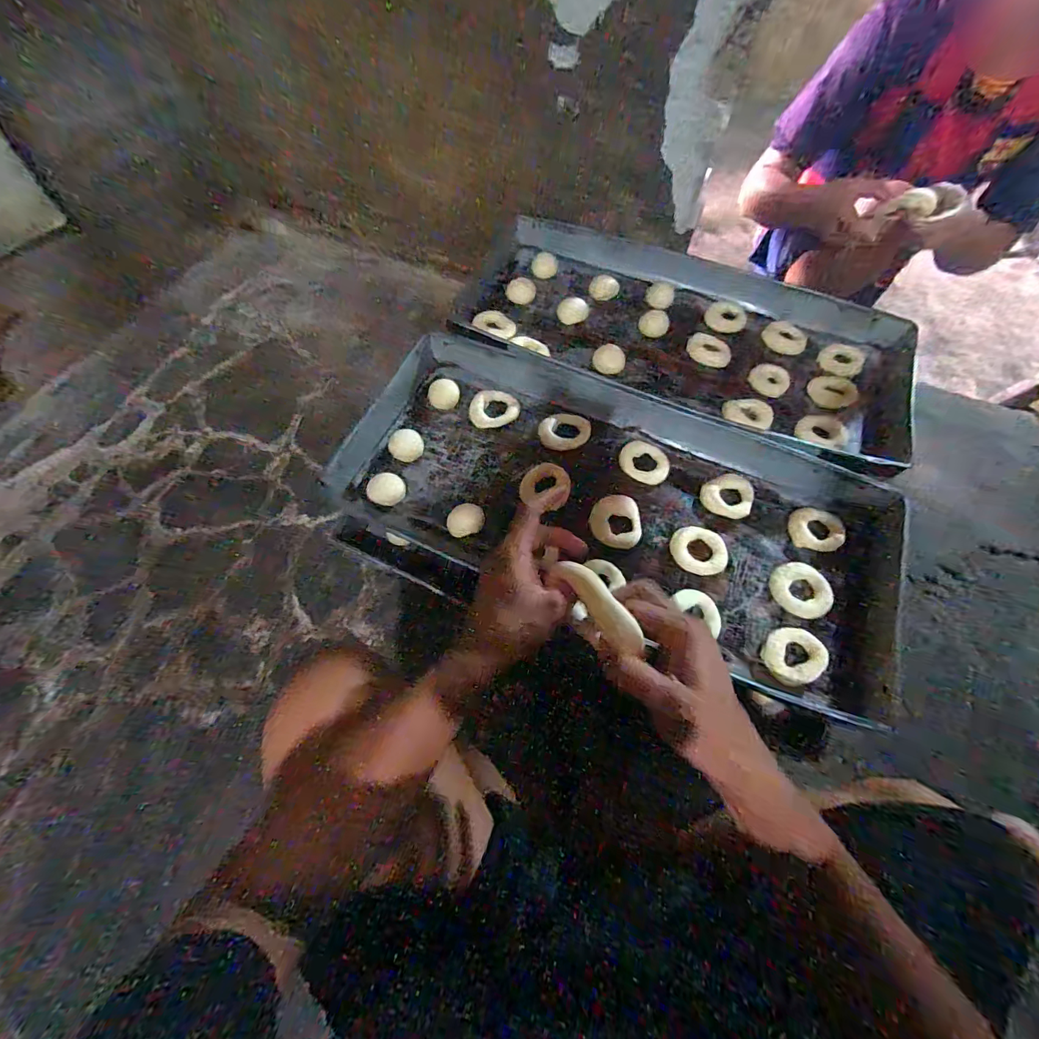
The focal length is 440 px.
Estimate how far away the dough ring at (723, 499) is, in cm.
70.9
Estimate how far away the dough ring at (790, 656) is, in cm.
59.6
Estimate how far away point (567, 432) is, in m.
0.742
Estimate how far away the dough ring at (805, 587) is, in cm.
64.2
